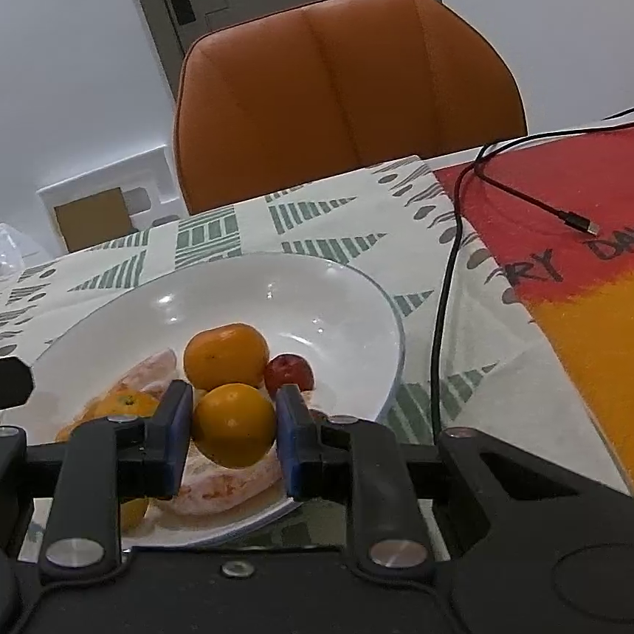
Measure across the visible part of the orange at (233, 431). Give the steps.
True size ≈ 2.0 cm
Edges: (233, 383), (233, 469)
Size in the image = 469 - 383 = 86 px
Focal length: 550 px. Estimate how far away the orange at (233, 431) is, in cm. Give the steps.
Depth = focal length * true size / size in the image = 550 * 2.0 / 86 = 12.8 cm
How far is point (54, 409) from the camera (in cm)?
28.6
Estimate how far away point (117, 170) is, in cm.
172.6
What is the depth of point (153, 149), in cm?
171.8
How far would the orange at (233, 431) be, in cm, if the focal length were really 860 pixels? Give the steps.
Depth = focal length * true size / size in the image = 860 * 2.0 / 86 = 20.0 cm
